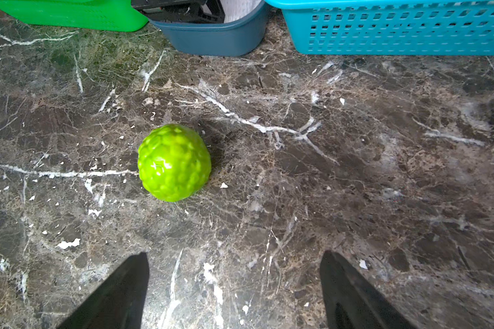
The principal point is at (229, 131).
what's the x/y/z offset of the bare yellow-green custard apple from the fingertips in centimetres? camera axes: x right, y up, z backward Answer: (-5.2, 2.8, -11.2)
